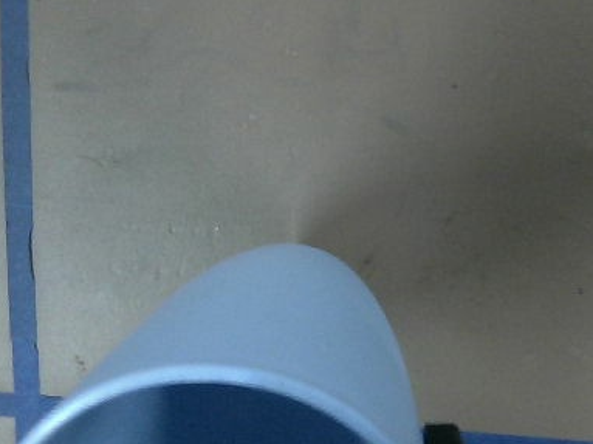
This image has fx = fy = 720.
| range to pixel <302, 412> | 226 mm |
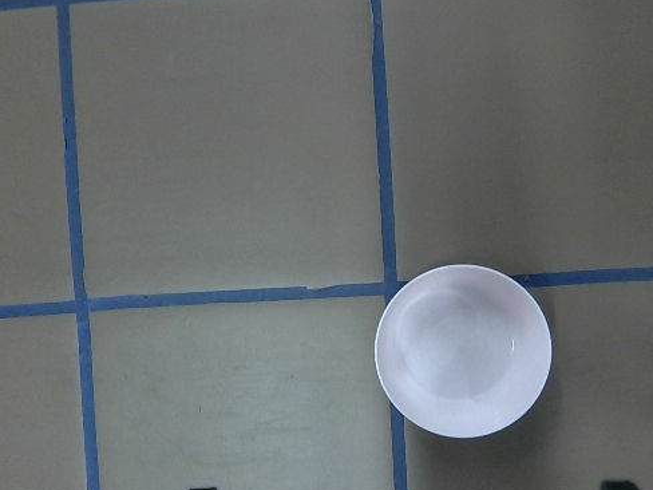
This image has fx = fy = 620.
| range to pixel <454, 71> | 467 mm |
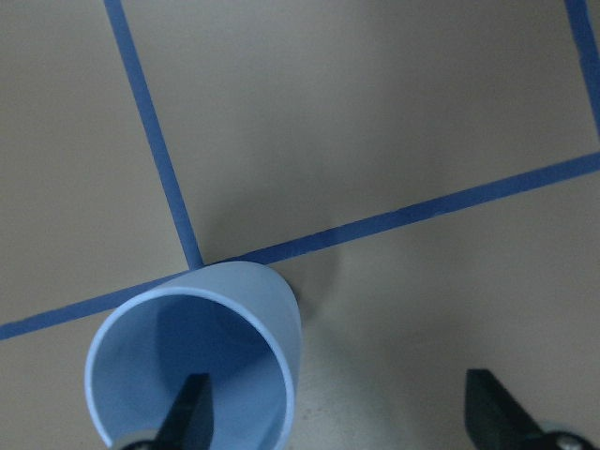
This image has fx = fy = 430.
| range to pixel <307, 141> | 242 mm |
